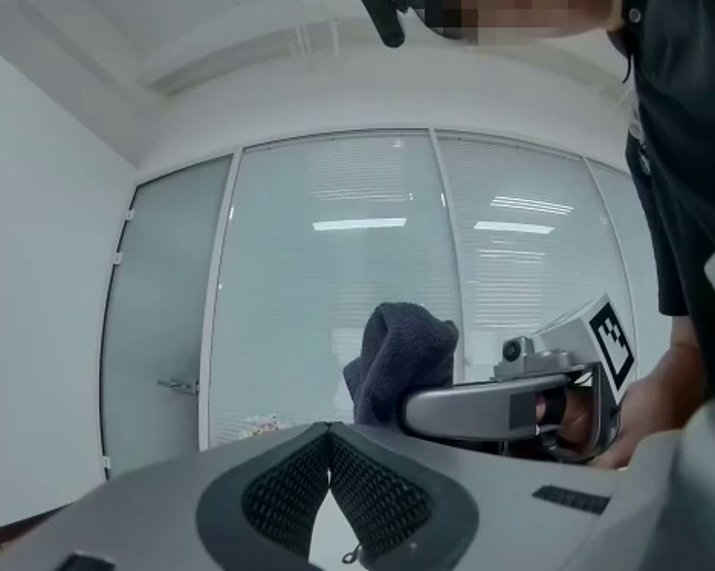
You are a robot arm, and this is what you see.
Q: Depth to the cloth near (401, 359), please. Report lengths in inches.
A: 4.4 in, roughly.
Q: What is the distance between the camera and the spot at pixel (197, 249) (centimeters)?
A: 105.3 cm.
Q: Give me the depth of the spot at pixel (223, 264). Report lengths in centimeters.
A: That's 101.4 cm.
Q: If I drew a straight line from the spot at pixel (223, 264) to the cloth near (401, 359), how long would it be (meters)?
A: ~1.132 m
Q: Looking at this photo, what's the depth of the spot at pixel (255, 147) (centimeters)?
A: Looks like 122.9 cm.
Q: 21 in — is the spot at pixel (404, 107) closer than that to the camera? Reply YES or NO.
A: NO
